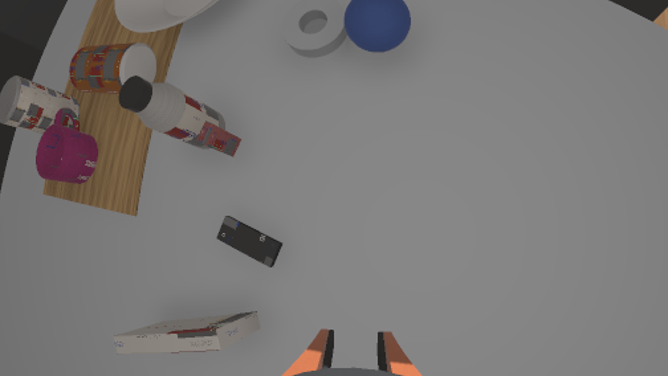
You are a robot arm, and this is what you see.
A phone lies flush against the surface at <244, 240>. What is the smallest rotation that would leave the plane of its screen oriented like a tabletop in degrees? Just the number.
0

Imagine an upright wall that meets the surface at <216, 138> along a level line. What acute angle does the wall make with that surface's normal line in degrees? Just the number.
90

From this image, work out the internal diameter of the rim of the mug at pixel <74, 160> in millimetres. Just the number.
71

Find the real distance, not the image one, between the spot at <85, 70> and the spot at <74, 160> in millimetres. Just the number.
117

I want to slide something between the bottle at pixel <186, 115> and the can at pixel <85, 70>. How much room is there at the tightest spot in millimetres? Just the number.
86

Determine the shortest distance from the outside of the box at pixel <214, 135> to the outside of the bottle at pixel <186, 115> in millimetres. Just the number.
15

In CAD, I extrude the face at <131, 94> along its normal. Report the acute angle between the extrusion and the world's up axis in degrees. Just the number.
1

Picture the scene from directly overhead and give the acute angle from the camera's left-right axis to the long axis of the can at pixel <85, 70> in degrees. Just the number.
13

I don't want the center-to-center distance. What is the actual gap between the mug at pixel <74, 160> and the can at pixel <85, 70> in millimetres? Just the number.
28

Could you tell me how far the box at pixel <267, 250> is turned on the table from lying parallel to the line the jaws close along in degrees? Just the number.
22

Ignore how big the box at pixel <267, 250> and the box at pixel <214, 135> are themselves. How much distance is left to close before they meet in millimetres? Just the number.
64

